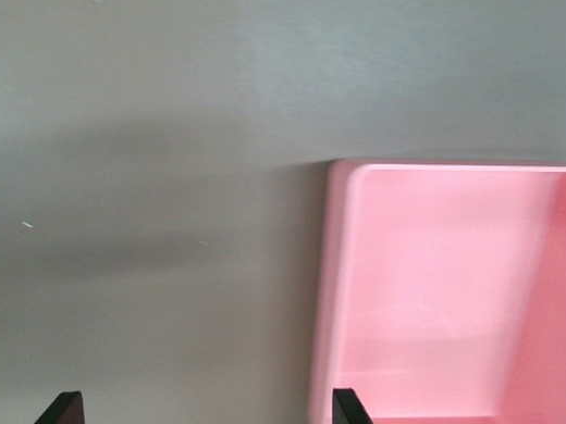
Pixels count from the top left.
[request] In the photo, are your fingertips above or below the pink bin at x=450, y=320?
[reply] below
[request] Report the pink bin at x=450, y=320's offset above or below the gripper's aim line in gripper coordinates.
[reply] down 0.057 metres
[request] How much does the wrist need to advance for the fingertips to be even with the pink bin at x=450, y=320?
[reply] about 0.283 metres
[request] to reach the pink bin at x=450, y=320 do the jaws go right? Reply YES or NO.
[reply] YES
